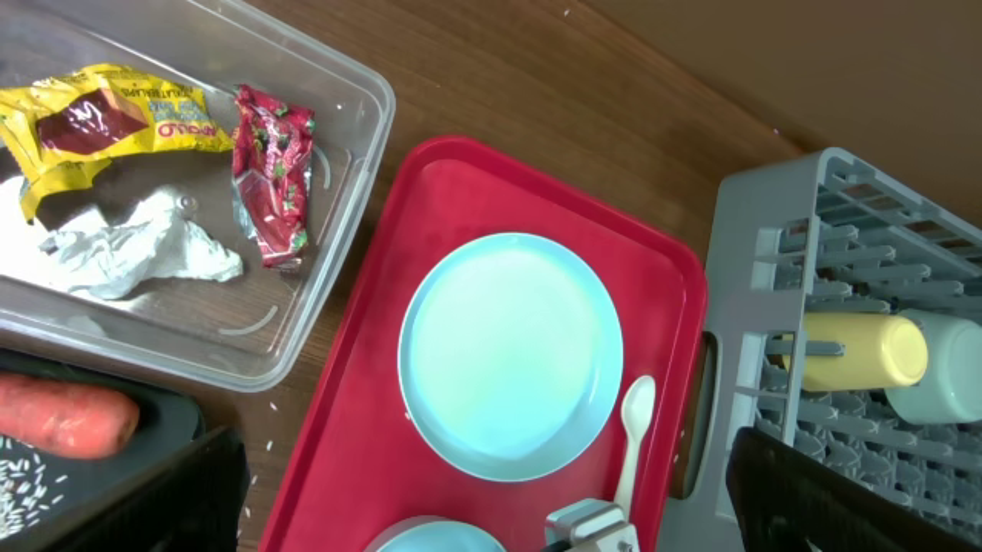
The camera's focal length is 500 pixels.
Query: Based on this wrist cam shot, is the white spoon located at 639,399 left of where the TCP is now?
Result: Nope.
Query: Before grasping the red wrapper located at 273,132, what lateral and vertical alignment move is needed?
Result: Left 5.7 inches and up 0.5 inches.
Query: Which ways, and how much each, should the gripper shift so its fingertips land on the yellow wrapper located at 100,114?
Result: Left 8.4 inches, up 1.3 inches and forward 8.2 inches.
Query: Say whether the arm needs to shift left or right to align with the white tissue wad located at 158,246.
Result: Left.
Query: how far sideways is the pale blue plate located at 510,339 from the tool tip
Result: Right 0.6 inches.
Query: How far does the white tissue wad located at 158,246 lie from the point of view of this shot?
Result: 11.8 inches.
Query: How far must the jaws travel forward to reach the level of the pale blue plate located at 510,339?
Result: 10.3 inches.
